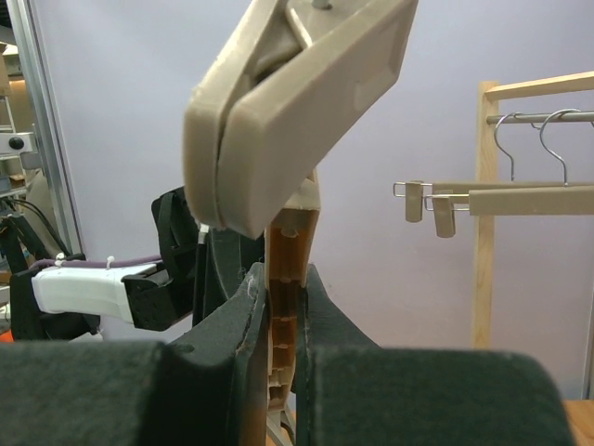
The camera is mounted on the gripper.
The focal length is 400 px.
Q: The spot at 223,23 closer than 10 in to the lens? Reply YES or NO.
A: NO
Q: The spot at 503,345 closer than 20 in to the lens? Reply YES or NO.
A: NO
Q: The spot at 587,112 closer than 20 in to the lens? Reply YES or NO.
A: YES
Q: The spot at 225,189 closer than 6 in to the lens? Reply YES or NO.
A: YES
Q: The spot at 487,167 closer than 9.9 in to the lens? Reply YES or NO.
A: NO
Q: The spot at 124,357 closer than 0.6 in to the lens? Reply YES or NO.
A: NO
